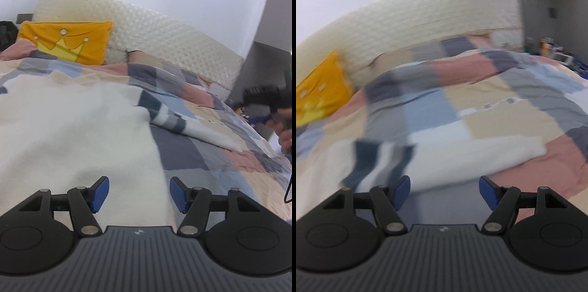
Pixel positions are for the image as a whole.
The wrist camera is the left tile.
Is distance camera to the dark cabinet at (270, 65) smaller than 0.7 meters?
no

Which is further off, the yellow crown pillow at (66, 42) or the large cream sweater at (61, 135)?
the yellow crown pillow

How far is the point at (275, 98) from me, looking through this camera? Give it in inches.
around 10.8 inches

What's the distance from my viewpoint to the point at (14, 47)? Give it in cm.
around 58.6 centimeters

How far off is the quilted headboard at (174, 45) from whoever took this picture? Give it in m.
around 1.103 meters

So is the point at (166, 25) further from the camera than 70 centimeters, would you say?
yes

